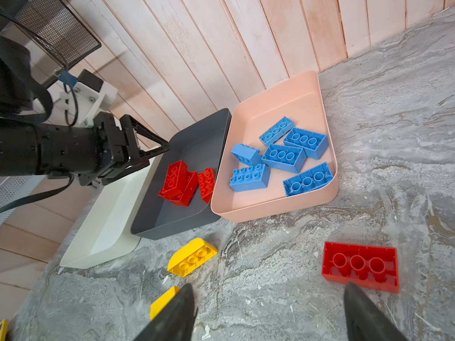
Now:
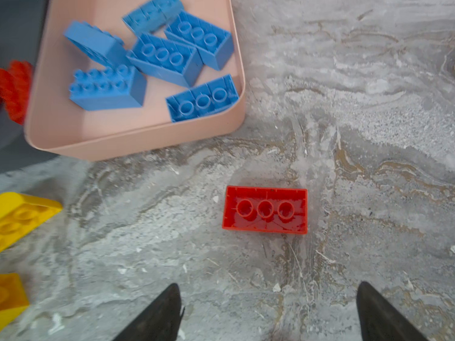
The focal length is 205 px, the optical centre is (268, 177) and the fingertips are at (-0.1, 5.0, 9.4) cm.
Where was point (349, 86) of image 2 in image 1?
[437, 160]
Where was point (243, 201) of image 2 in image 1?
[337, 254]
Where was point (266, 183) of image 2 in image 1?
[359, 243]
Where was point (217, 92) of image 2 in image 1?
[317, 174]
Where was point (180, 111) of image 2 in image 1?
[291, 189]
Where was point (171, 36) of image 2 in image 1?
[287, 143]
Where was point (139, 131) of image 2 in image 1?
[265, 203]
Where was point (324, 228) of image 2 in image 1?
[423, 291]
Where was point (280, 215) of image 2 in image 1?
[371, 270]
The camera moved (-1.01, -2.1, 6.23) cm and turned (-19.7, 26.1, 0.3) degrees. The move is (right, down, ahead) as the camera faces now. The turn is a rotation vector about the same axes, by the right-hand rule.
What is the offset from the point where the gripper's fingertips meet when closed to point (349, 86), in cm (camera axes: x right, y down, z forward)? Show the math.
Match in image 1: (437, 160)
Lens distortion: small
Corrected for the turn = (437, 160) rotated by (19.7, -26.1, -0.3) degrees = (323, 95)
Disparity in x = 323 - 349 = -26 px
Pixels from centre = 323 - 268 = 55 px
Depth = (focal length * move right - pixels from centre * move ahead) / disparity = (205 * (-1.01) - 55 * 6.23) / (-26) = (-207.05 - 342.65) / (-26) = -549.7 / (-26) = 21.1 cm
Right of the camera: about 8.5 cm
Down from the camera: about -8.8 cm
Offset = (right, down, depth) - fingertips = (8.5, -8.8, 21.1) - (-0.1, 5.0, 9.4) = (8.6, -13.8, 11.7) cm
Would closing now pinch that exact spot? no
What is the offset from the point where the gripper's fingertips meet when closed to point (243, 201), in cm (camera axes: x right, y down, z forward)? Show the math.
Match in image 1: (337, 254)
Lens distortion: small, but non-square pixels can throw off triangulation
Depth by eye: about 16.1 cm
Right of the camera = (x - centre x) * depth / focal length = (243 - 268) * 16.1 / 205 = -2.0 cm
Down from the camera = (y - centre y) * depth / focal length = (201 - 177) * 16.1 / 205 = 1.9 cm
Offset = (right, down, depth) - fingertips = (-2.0, 1.9, 16.1) - (-0.1, 5.0, 9.4) = (-1.9, -3.1, 6.7) cm
Would closing now pinch that exact spot? no
